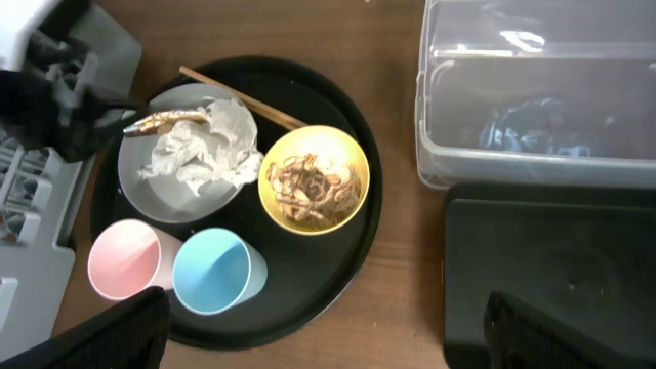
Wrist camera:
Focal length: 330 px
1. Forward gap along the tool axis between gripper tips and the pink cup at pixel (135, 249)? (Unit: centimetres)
21.6 cm
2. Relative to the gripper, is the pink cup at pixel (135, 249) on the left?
Yes
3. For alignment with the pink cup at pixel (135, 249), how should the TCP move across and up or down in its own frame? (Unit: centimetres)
20.2 cm to the left, 13.7 cm down
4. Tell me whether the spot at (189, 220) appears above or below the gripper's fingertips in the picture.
Above
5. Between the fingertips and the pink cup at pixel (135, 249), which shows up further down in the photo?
The fingertips
